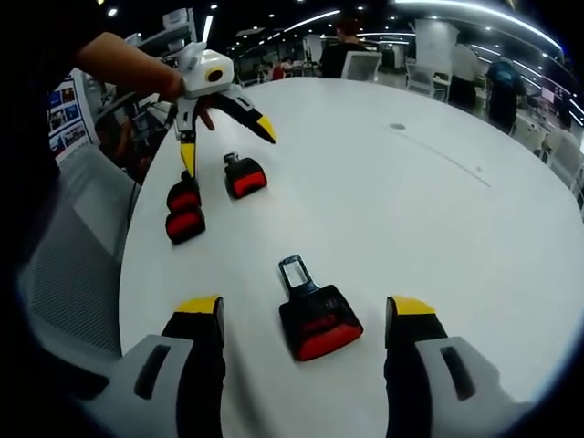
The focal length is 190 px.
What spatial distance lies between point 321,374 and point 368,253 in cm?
11.7

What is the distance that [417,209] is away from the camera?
201 millimetres

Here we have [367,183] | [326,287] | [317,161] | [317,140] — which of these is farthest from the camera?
[317,140]

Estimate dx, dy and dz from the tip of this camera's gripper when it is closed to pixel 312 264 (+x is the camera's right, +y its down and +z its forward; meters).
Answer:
(0.010, -0.019, 0.050)

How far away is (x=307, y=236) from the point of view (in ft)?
0.66

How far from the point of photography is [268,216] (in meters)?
0.23

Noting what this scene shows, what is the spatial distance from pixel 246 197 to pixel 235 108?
14.2 cm

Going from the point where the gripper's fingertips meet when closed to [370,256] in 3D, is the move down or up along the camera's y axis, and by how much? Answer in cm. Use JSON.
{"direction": "up", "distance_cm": 2.5}

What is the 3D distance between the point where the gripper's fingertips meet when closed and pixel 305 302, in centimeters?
0.4

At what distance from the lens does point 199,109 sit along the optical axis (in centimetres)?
25.3

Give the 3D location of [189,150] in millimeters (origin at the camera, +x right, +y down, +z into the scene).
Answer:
(-148, -93, 224)

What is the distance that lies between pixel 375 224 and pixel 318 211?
66mm

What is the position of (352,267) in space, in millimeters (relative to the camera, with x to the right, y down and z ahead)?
(50, 45, 166)

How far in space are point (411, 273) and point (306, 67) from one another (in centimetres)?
523.7

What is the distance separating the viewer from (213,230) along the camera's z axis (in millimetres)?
226

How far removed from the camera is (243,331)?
13.7cm

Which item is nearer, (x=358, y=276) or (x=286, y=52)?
(x=358, y=276)

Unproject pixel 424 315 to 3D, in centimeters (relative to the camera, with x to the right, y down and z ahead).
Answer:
(6.3, 4.8, 7.2)

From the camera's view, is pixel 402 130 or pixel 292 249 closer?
pixel 292 249

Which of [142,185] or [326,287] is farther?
[142,185]

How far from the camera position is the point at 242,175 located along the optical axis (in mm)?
246

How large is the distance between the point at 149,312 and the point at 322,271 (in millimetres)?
198

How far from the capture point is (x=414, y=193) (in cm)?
22.0

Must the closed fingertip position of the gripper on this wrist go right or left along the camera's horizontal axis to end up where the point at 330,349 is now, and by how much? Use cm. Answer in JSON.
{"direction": "right", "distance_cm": 1.9}

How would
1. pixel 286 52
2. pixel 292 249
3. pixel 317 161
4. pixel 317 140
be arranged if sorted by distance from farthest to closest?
pixel 286 52 > pixel 317 140 > pixel 317 161 > pixel 292 249

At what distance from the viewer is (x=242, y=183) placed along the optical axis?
24.5 centimetres

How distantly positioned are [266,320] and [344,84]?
1.19m
